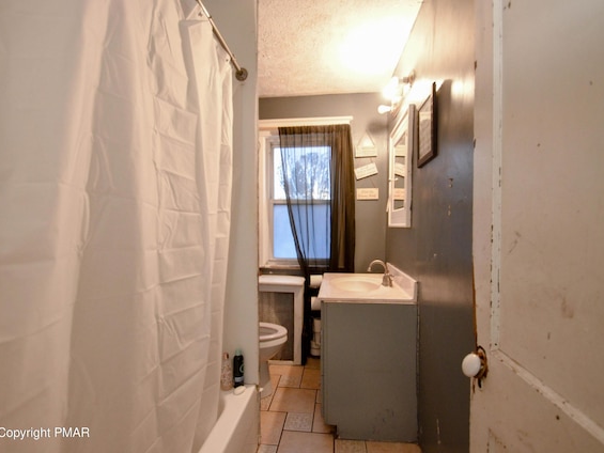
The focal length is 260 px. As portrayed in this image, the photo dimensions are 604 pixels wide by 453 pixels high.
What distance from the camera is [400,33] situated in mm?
1767

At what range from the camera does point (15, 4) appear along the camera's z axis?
0.41 metres

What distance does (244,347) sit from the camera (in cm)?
129

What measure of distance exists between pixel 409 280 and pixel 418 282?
12cm

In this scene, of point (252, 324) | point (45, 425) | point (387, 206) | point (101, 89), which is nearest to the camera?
point (45, 425)

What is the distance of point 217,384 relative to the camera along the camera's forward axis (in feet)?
3.37

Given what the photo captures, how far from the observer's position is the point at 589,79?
14.1 inches

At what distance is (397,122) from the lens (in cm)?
207

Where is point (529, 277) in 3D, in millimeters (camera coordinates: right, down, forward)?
(402, 90, 471)

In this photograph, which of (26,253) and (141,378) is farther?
(141,378)

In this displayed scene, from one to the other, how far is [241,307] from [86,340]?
2.59 ft

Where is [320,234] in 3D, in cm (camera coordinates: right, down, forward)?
(17, 8, 255)

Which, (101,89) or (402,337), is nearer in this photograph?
(101,89)

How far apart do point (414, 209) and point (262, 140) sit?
166 cm

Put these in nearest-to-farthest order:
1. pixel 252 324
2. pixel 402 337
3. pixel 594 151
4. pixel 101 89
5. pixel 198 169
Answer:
pixel 594 151
pixel 101 89
pixel 198 169
pixel 252 324
pixel 402 337

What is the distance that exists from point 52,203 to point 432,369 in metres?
1.58

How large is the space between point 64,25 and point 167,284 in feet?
1.95

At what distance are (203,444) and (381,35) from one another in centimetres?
241

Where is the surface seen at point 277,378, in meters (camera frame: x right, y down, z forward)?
(-0.21, 1.28, 2.20)

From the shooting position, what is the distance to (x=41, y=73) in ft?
1.41

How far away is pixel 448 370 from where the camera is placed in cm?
113

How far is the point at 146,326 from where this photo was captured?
644mm
